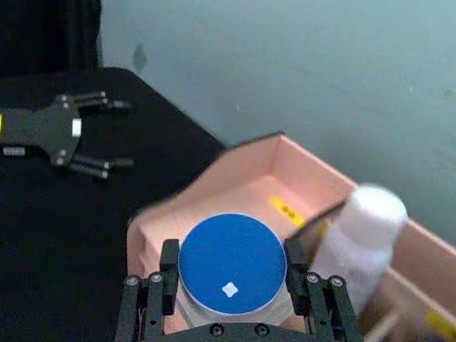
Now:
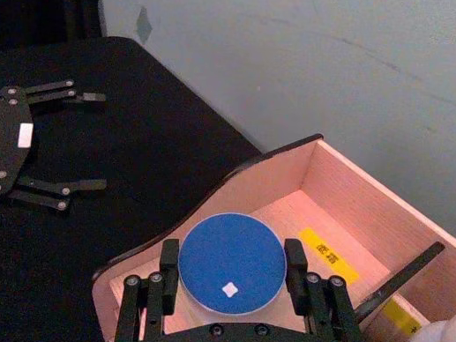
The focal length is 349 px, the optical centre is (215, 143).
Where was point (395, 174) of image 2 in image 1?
[339, 164]
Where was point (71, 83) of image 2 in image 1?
[104, 94]
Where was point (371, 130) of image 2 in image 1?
[321, 132]
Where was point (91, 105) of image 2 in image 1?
[118, 111]
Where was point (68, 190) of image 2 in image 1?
[108, 165]
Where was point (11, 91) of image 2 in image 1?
[63, 98]
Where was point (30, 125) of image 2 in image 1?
[79, 121]
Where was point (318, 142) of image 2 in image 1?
[281, 137]
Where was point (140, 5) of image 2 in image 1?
[138, 42]
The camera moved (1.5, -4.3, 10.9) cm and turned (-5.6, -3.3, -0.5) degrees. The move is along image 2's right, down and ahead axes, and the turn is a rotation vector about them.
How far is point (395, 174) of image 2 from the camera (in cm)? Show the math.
Same point in image 1: (339, 164)
Lens distortion: small
Without the rotation = (339, 164) rotated by (5.6, 3.3, 0.5) degrees = (362, 131)
Parallax in y = 131 - 174 = -43 px
Pixels from centre = 131 - 143 = -12 px
Depth = (focal length * move down - pixels from centre * move ahead) / parallax = (349 * (-4.3) - (-12) * 10.9) / (-43) = (-1500.7 - (-130.8)) / (-43) = -1369.9 / (-43) = 31.9 cm
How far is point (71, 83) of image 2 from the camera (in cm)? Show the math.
Same point in image 1: (104, 94)
Lens distortion: small
Without the rotation = (104, 94) rotated by (5.6, 3.3, 0.5) degrees = (125, 59)
Parallax in x = 125 - 71 = 54 px
Pixels from centre = 125 - 215 = -90 px
Depth = (focal length * move right - pixels from centre * move ahead) / parallax = (349 * 1.5 - (-90) * 10.9) / 54 = (523.5 - (-981)) / 54 = 1504.5 / 54 = 27.9 cm
